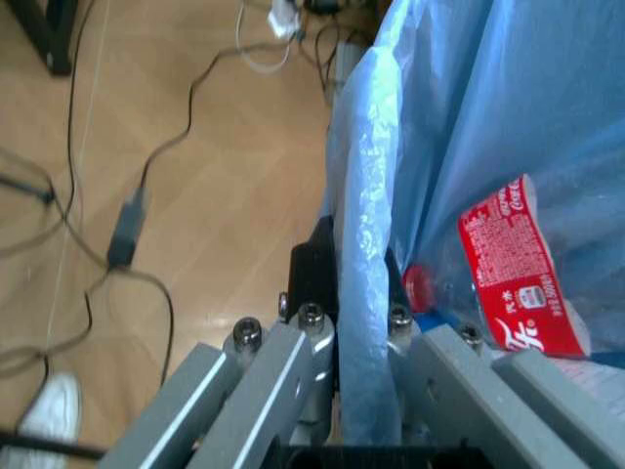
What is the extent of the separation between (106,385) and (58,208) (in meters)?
0.40

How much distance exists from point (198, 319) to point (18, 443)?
37.8cm

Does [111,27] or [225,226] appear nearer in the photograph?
[225,226]

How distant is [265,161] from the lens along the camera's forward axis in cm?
97.9

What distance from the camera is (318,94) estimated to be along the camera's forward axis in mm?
1091

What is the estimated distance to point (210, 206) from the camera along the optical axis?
0.91 metres

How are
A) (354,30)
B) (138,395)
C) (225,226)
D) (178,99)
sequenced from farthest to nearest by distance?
(354,30), (178,99), (225,226), (138,395)

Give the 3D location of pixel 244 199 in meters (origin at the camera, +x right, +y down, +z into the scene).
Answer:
(-0.196, -0.076, 0.927)

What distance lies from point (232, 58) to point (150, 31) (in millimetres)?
297

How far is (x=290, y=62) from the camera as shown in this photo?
3.693 ft

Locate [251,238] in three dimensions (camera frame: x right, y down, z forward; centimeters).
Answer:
(-16.9, 1.0, 89.2)

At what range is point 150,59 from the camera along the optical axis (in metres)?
1.06

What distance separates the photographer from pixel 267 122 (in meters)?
1.03

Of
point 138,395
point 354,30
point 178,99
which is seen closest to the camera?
point 138,395

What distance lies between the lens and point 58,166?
89.3 cm

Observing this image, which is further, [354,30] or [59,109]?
[354,30]

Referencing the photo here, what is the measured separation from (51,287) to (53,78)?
0.54m

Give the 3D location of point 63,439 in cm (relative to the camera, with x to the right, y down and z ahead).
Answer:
(-52.6, 32.7, 66.3)

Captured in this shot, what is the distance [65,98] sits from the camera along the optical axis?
971mm

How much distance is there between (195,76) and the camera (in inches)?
41.60

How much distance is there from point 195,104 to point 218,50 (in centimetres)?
19.5

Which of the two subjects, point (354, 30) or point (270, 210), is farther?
point (354, 30)

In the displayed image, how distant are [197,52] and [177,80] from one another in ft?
0.38
